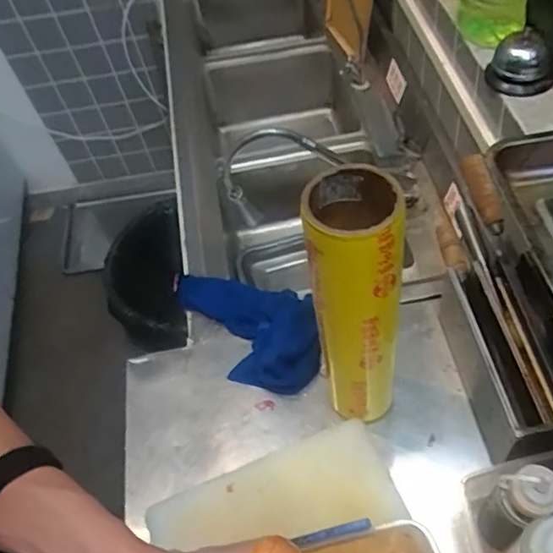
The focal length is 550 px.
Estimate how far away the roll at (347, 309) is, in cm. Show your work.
Opposite edges: (352, 164), (352, 419)
Actual span ≈ 28.7 cm
Span in the image = 419 − 164 = 255 px
Distance from the camera = focal length × actual span / span in the image = 550 × 28.7 / 255 = 61.9 cm
